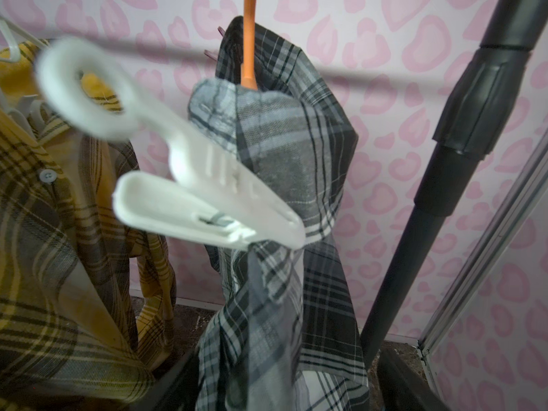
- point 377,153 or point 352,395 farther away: point 377,153
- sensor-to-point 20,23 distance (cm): 45.6
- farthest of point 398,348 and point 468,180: point 398,348
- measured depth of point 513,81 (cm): 10.9
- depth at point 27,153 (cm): 21.2
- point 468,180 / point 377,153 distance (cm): 33.1
